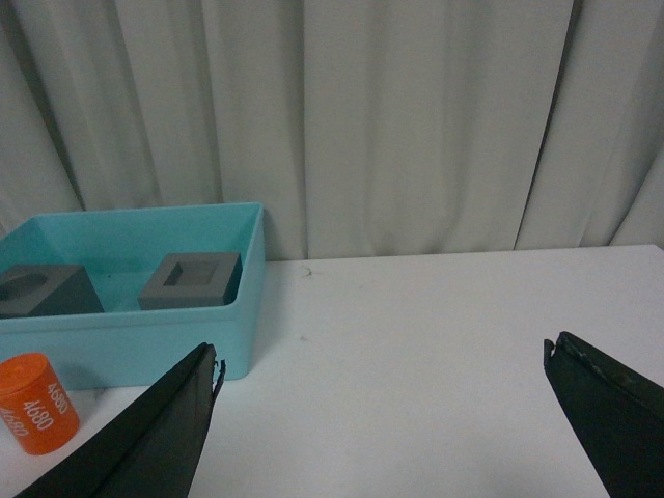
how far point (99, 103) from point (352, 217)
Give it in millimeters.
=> 348 millimeters
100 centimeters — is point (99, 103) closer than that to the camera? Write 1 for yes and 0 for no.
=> 1
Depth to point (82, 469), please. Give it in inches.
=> 2.5 inches
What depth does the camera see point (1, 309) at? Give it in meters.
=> 0.409 meters
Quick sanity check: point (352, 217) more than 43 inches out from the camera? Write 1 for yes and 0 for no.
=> 0
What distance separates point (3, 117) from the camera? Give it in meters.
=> 0.496 meters
